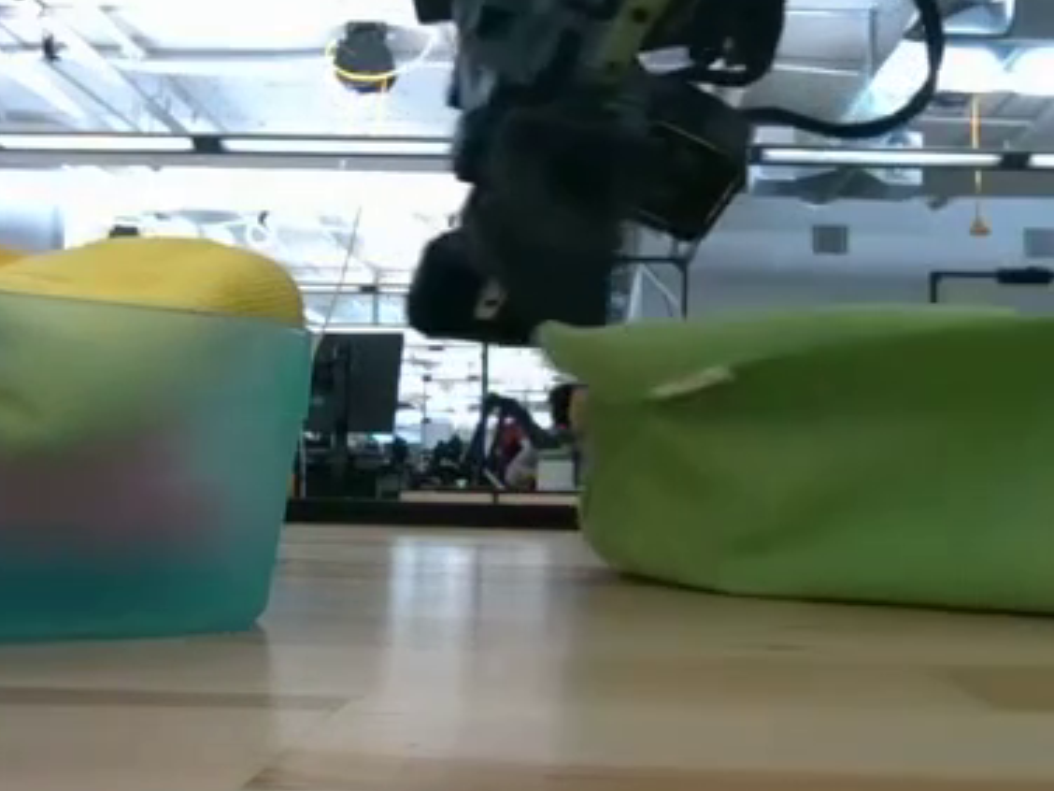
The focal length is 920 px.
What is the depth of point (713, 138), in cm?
34.0
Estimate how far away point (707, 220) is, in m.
0.372
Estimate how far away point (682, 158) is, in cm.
34.8
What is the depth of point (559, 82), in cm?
29.8
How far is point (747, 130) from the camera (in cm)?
35.4
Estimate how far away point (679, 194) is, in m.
0.361
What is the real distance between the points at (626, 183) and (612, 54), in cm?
4.2
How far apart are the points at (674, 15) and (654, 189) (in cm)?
8.2
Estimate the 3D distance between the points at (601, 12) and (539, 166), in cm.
5.1
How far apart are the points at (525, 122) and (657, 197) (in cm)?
9.3
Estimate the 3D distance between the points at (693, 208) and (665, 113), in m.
0.043
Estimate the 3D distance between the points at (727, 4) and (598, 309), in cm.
9.9
